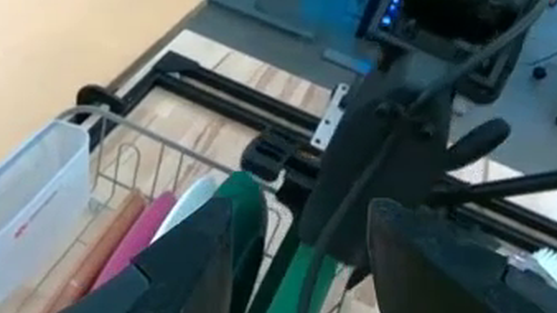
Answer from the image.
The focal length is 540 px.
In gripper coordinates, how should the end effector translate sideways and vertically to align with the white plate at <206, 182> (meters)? left: 0.054, then down: 0.167
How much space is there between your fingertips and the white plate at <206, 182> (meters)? 0.410
